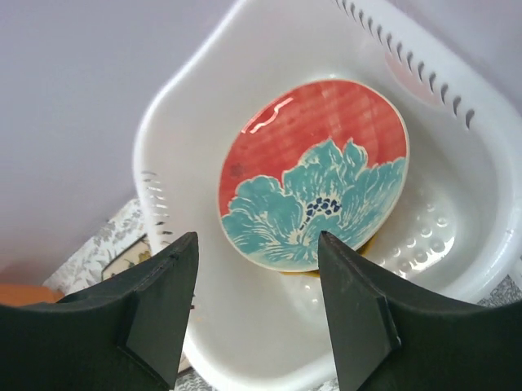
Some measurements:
The straight-line distance between the gripper tips and the white plastic bin near [457, 187] is 24 cm.
The left/right gap between the gripper fingers and the red-and-teal round plate near [314, 187] measures 6 cm to the right.
Only counting the approach direction, the red-and-teal round plate near [314, 187] is forward of the fingertip plane by 14 cm.
